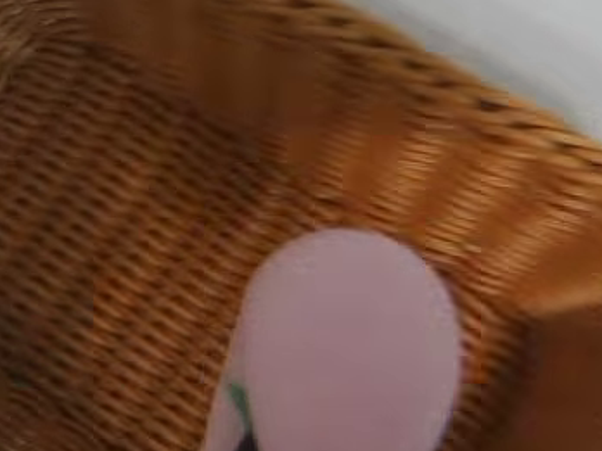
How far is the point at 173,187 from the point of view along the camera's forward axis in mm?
300

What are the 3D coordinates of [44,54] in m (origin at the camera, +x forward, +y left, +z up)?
(0.308, 0.088, 0.059)

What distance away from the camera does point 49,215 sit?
29.9 centimetres

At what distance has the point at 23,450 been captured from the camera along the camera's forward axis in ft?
0.867

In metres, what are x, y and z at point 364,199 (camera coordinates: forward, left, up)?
(0.296, -0.021, 0.009)

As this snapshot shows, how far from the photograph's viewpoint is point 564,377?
0.271m

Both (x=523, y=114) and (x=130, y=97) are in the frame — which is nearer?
(x=523, y=114)

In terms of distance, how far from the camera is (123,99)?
307mm

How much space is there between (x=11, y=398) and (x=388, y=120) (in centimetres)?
14.6

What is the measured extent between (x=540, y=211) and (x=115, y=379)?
144 millimetres

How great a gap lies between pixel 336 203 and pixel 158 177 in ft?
0.200

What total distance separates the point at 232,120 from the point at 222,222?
35 millimetres

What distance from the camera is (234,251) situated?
0.296 meters

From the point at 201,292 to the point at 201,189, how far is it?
35 mm

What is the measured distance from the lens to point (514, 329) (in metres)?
0.292

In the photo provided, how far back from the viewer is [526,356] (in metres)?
0.290

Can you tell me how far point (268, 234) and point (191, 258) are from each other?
0.027 m

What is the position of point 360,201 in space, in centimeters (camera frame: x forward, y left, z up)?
(29.8, -2.0, 0.8)

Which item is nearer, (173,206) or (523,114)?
(523,114)

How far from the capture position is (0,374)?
288 millimetres
